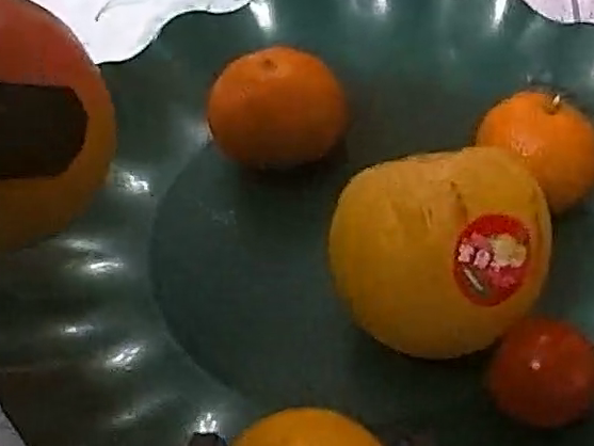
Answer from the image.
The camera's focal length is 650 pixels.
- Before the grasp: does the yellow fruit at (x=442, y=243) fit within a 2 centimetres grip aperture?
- no
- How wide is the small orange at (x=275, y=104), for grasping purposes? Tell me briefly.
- Around 4.6 centimetres, I'd say.
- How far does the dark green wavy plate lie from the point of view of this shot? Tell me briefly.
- That's 19.6 centimetres.
